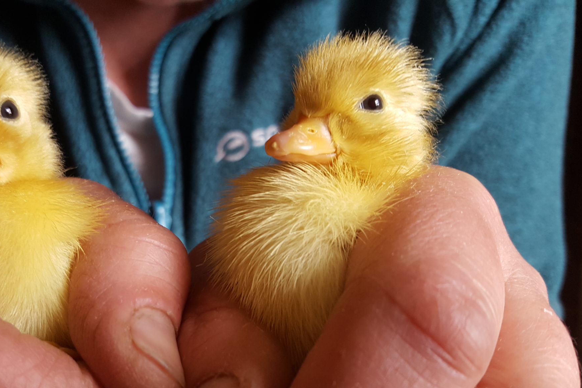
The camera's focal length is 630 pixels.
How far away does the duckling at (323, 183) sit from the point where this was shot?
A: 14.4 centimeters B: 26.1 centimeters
A
